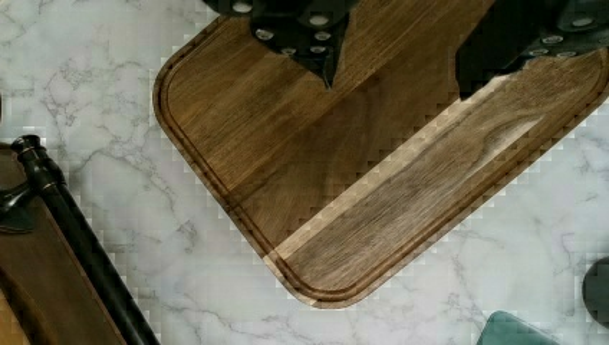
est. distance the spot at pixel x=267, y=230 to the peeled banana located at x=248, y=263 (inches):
No peeled banana visible
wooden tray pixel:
x=345, y=178
